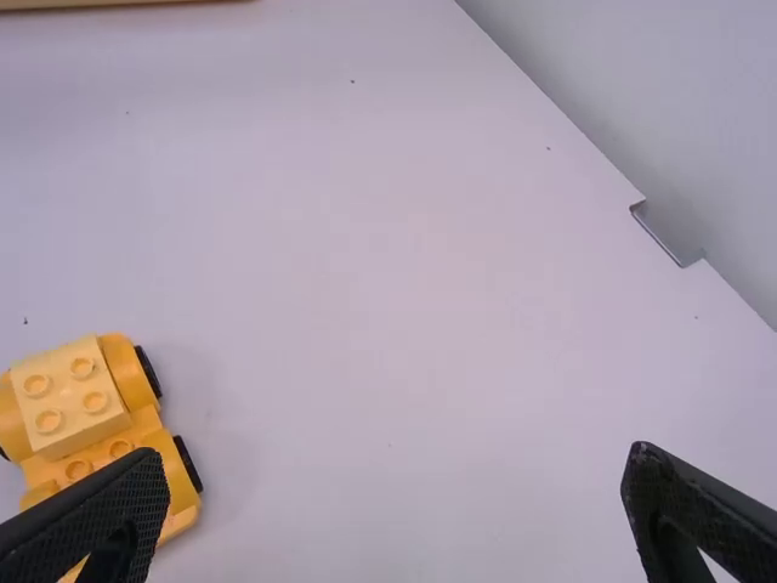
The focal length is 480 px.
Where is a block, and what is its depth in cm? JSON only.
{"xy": [71, 406], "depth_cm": 18.1}
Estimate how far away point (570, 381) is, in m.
0.286
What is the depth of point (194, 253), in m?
0.273
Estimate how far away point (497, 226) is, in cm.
34.1
